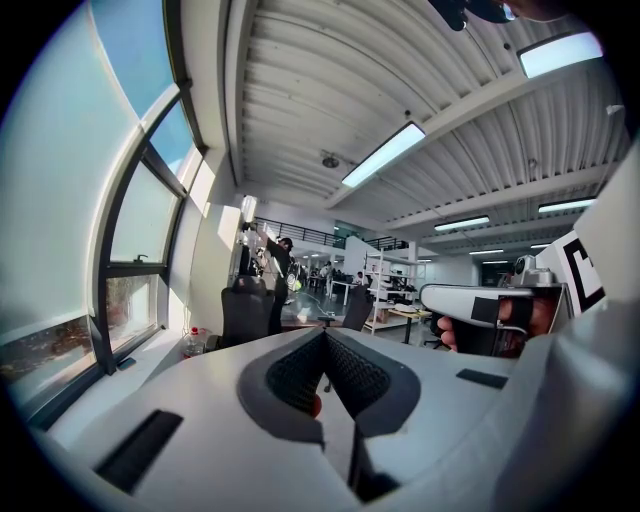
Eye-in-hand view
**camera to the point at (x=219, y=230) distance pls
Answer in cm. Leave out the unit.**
142.8

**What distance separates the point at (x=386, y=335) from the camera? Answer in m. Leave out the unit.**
2.943

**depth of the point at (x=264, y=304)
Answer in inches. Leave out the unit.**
54.4

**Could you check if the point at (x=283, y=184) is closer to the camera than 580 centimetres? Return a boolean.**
True

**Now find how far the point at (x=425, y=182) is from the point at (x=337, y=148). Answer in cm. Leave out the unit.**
147.4

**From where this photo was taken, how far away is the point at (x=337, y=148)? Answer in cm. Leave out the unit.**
170.0

